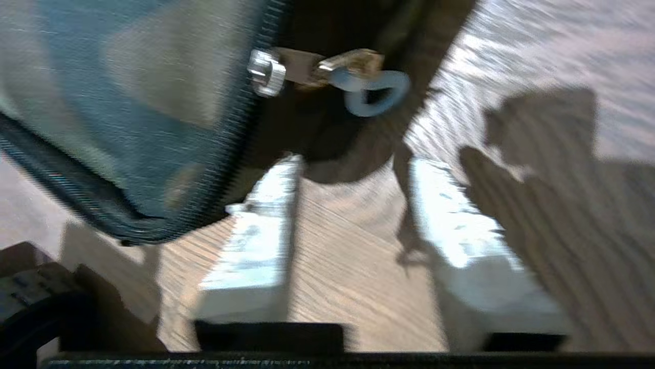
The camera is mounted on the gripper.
Query: How far away does the spot at (496, 76) sit from the point where this was shot, in millimeters?
Result: 204 mm
Query: which one closer to camera, the spot at (508, 85) or the spot at (63, 227)?
Result: The spot at (508, 85)
Query: distance camera the spot at (627, 54)
(Unit: millimeters)
Result: 177 mm
Query: how about the spot at (82, 278), is it farther than 200 mm from the camera
Reply YES or NO.
Result: YES
